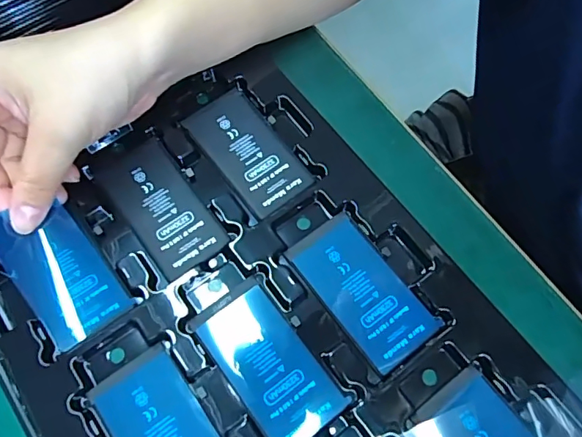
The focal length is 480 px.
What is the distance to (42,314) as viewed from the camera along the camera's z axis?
259 mm

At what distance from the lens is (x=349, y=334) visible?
259 millimetres

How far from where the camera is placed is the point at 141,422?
23.9cm

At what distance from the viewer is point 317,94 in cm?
30.9

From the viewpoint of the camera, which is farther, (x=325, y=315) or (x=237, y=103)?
(x=237, y=103)

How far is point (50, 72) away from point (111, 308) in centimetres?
12.3

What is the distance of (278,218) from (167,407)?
116 millimetres

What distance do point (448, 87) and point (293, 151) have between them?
27.7 cm

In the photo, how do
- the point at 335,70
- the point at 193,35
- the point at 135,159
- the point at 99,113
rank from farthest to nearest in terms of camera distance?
the point at 335,70, the point at 135,159, the point at 193,35, the point at 99,113

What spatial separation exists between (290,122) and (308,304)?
115mm

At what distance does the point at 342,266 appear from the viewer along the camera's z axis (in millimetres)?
272

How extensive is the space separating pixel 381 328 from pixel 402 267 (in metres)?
0.04

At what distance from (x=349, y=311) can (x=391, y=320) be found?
0.90 inches

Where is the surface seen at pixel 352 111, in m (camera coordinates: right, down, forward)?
(0.039, -0.069, 0.309)

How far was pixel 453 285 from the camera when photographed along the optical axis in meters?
0.27

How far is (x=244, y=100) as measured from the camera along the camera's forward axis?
0.31 meters

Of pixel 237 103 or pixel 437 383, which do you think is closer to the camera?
pixel 437 383

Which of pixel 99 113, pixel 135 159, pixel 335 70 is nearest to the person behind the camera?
pixel 99 113

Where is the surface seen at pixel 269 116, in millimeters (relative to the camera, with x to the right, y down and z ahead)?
(-14, -65, 304)

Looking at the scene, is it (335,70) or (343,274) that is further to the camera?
(335,70)

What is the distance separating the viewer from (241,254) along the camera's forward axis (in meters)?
0.27

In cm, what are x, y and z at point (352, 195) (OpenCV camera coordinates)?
(3.6, -1.3, 27.9)

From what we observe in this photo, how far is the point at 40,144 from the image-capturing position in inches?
9.02
